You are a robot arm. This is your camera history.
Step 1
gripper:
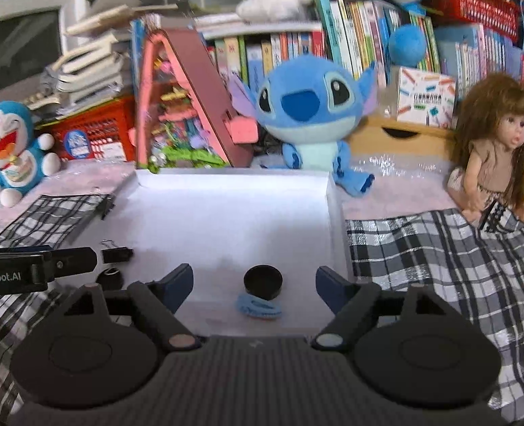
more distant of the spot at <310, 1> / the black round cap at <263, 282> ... The spot at <310, 1>.
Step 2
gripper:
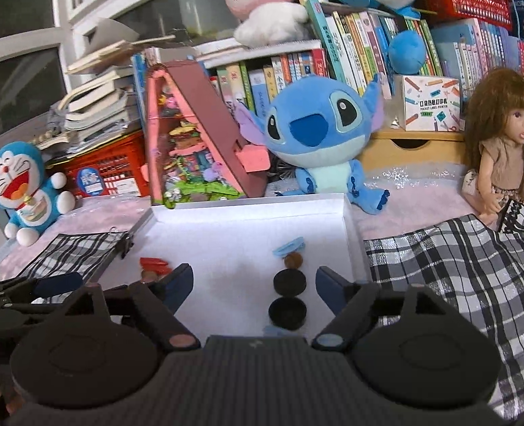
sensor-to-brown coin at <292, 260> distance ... 26.0 centimetres.
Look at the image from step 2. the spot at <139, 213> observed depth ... 42.3 centimetres.
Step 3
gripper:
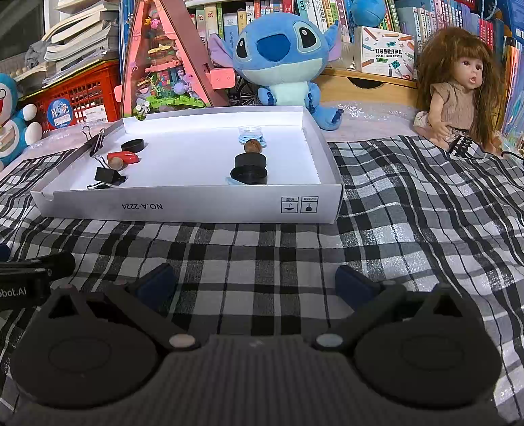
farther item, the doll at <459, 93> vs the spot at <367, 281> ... The doll at <459, 93>.
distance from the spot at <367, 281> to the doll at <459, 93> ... 42.4 centimetres.
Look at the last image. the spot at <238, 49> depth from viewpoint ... 31.8 centimetres.
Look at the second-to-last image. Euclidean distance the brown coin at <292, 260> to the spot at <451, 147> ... 35.0 centimetres.
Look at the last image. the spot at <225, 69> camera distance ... 34.6 centimetres.
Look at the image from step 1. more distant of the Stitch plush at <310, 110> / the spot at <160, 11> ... The spot at <160, 11>.
